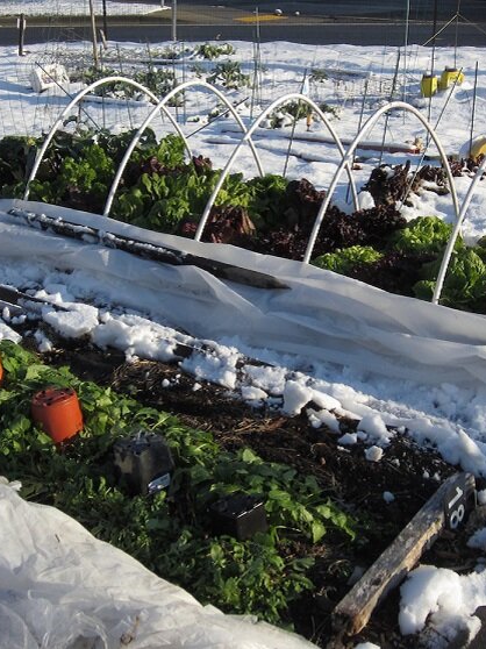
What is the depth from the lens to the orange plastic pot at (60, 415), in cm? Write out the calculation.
Edges: (57, 387), (57, 443)
Actual span across the line of sight ≈ 24.2 cm
Apparent span = 443 - 387 = 56 px
Focal length ≈ 930 px
Distance from the camera = focal length × actual span / apparent span = 930 × 24.2 / 56 = 401.9 cm
